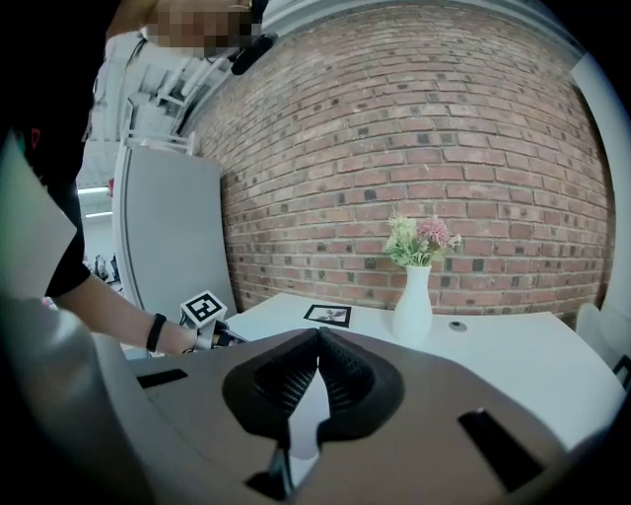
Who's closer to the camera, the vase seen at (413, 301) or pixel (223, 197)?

The vase seen at (413, 301)

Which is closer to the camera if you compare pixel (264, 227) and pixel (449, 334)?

Pixel (449, 334)

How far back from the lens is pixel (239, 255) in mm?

867 mm

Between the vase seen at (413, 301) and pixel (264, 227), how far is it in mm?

690 mm

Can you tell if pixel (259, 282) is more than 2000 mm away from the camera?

No

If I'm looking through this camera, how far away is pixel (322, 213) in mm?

571 mm

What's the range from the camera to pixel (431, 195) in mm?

397 mm

